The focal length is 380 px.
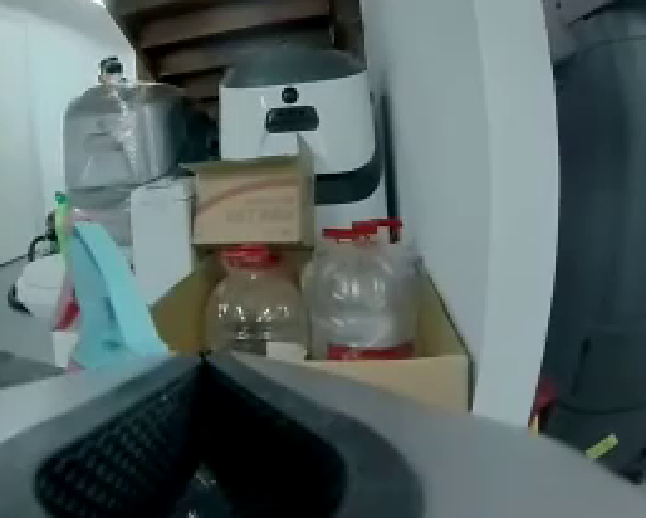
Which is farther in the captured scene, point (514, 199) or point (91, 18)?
point (91, 18)

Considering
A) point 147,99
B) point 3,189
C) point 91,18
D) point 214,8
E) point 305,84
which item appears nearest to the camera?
point 305,84

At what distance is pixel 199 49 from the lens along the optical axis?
2.04 metres

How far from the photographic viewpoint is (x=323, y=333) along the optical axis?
0.91 m

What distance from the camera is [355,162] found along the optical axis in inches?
45.56

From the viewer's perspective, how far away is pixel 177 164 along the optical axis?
4.655 ft

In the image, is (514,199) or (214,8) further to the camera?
(214,8)

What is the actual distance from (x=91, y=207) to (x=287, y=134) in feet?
2.90

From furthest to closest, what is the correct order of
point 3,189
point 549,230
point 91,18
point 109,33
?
point 109,33, point 91,18, point 3,189, point 549,230

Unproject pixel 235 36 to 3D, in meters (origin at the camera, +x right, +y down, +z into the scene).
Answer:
(-0.484, -1.336, 1.981)

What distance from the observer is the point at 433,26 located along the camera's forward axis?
59.1cm

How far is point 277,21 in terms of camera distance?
5.943 ft

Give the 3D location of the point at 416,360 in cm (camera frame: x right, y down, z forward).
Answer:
(13.6, 14.8, 57.6)

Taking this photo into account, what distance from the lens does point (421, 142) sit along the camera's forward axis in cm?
87.0

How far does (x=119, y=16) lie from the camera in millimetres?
1599

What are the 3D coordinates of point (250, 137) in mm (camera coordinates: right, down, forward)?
(-219, -377, 1124)

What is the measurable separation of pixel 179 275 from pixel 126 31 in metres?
1.69

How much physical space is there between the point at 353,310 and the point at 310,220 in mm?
289

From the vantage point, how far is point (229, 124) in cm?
116.2

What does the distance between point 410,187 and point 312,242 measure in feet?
1.05

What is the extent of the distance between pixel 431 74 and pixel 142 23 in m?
1.98

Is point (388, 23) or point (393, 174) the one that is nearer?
point (388, 23)

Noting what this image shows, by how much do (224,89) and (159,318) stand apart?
2.677ft
